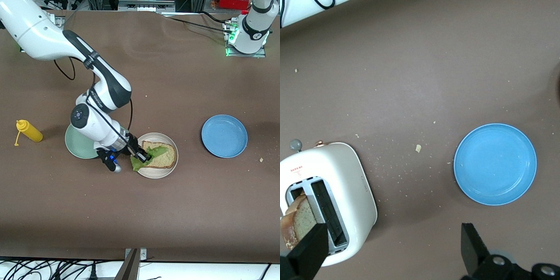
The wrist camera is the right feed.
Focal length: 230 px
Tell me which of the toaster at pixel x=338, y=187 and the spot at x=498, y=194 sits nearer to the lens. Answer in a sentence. The toaster at pixel x=338, y=187 is closer.
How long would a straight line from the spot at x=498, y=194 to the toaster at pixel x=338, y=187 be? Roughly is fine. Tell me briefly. Roughly 15 inches.
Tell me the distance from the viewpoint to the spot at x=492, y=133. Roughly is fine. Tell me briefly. 22 inches.
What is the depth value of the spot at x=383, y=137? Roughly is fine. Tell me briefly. Around 22 inches.
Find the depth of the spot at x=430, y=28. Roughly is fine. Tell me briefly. Looks like 22 inches.
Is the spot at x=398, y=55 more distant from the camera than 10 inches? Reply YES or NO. YES
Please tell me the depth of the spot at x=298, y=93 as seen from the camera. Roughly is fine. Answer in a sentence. Its depth is about 22 inches.
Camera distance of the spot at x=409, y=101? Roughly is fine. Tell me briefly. Roughly 22 inches.
